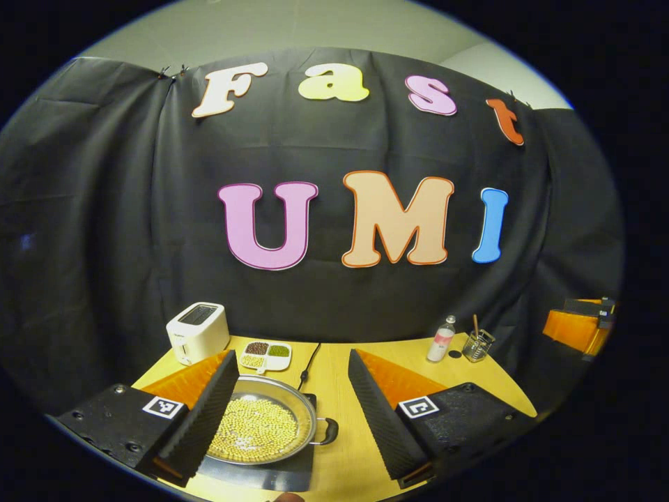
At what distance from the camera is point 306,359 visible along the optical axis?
1.968 ft

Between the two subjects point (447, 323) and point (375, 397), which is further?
point (447, 323)

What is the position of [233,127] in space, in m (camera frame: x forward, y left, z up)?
(0.548, 0.294, 0.450)

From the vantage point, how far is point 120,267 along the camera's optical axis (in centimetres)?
46.9

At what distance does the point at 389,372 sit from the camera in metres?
0.111

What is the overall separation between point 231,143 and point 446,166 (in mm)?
673

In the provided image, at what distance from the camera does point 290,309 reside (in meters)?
0.653

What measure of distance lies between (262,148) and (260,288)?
47.7cm

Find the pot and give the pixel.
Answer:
[262, 427]

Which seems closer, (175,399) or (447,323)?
(175,399)

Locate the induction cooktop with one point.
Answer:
(265,474)

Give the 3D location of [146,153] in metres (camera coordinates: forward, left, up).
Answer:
(0.505, 0.638, 0.411)

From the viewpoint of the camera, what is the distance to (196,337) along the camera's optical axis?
444 millimetres

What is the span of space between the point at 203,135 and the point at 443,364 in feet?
3.748

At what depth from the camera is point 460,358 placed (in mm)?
584

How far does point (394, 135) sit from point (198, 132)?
63.0cm

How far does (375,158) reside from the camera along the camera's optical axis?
1.921ft

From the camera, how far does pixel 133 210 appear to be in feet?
1.648

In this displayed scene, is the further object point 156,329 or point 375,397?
point 156,329
